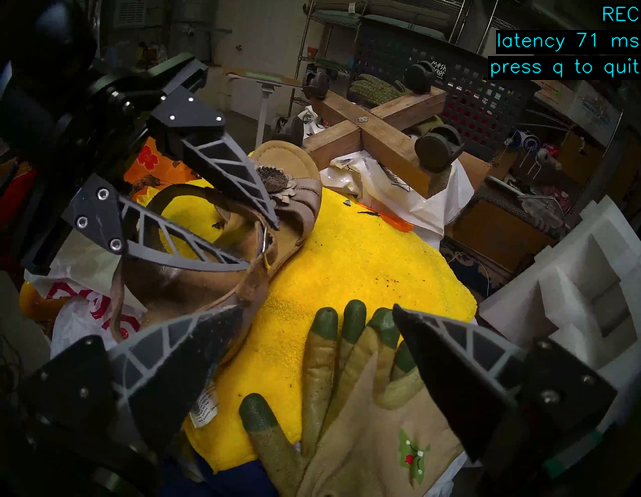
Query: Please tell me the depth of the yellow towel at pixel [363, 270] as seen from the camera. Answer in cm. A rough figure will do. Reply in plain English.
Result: Approximately 25 centimetres.
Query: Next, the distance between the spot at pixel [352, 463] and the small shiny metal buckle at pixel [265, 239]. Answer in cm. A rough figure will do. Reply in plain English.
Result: I'd say 15 centimetres.
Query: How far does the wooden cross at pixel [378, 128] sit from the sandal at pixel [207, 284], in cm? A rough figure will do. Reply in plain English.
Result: About 33 centimetres, straight-line.
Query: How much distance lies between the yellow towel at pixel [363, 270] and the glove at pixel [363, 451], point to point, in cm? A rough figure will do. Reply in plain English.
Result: I get 15 centimetres.
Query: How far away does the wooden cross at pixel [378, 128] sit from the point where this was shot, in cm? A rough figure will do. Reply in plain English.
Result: The wooden cross at pixel [378, 128] sits about 35 centimetres away.
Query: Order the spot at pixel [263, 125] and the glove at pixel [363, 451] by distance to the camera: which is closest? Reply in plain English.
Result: The glove at pixel [363, 451].
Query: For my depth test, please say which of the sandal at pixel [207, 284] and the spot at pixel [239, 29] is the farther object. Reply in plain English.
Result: The spot at pixel [239, 29] sits farther back.
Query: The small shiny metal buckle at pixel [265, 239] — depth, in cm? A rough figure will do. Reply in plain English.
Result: I'd say 14 centimetres.
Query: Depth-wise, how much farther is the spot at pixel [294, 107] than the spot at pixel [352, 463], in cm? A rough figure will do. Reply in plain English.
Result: That's about 243 centimetres.
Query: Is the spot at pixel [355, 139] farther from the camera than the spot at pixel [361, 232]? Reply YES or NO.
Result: YES.
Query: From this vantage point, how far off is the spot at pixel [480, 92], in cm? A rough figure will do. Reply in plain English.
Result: Depth: 52 centimetres.
